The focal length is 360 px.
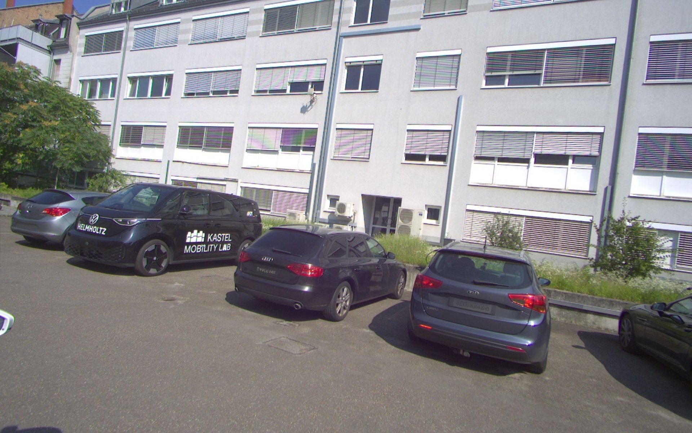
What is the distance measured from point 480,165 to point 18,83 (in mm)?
24147

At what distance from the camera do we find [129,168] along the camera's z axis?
74.1ft

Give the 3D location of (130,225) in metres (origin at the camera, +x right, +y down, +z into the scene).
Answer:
(-4.15, -0.01, 6.79)

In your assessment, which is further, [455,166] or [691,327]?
[455,166]

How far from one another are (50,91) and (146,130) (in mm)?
5126

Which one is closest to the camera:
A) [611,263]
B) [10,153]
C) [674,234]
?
[611,263]

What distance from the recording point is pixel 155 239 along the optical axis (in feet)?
24.4

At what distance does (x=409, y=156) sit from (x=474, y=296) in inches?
555

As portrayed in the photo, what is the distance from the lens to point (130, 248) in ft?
21.9

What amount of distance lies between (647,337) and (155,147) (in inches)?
950

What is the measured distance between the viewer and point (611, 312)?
7.63 meters

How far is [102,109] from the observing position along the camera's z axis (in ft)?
78.8

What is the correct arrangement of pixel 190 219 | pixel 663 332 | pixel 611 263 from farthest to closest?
pixel 611 263
pixel 190 219
pixel 663 332

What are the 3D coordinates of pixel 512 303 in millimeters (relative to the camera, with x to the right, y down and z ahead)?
(1857, 837, 4010)

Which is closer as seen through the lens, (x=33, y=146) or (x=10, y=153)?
(x=33, y=146)

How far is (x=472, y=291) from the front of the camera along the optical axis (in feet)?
13.6

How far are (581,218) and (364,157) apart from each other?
8.78 meters

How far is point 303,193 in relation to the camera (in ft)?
57.3

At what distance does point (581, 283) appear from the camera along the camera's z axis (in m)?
8.49

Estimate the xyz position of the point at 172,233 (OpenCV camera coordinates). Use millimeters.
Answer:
(-3706, 143, 7519)

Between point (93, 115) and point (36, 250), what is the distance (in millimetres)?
17137

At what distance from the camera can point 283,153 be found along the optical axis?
18.0 metres

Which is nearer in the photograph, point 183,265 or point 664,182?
point 183,265
